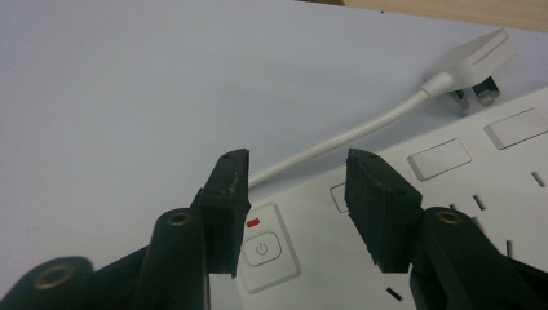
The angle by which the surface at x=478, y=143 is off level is 0 degrees.
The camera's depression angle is 71 degrees.
